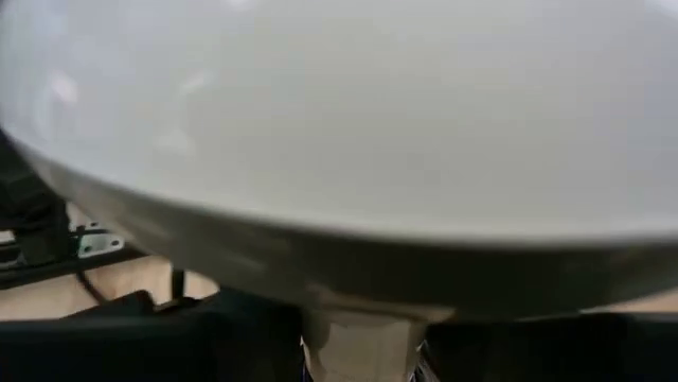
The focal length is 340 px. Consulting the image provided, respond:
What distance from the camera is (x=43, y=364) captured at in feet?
0.118

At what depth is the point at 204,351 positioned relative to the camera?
3.7 cm

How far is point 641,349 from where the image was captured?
0.036 meters

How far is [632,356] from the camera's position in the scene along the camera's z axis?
3.6cm

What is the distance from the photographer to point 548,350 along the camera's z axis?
4.6 cm

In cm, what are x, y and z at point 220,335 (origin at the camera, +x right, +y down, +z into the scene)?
(-1.4, 1.7, 4.1)

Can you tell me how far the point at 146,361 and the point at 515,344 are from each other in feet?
0.169

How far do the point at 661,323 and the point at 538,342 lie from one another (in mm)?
16

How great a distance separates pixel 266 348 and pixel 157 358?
1.03 inches

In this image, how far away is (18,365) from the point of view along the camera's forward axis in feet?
0.118

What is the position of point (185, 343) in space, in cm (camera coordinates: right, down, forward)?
(-1.6, 1.6, 3.5)

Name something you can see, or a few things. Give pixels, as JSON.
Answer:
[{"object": "globe", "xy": [339, 117]}]

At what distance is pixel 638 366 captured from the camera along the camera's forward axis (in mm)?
37

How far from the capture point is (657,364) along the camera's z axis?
0.120 ft
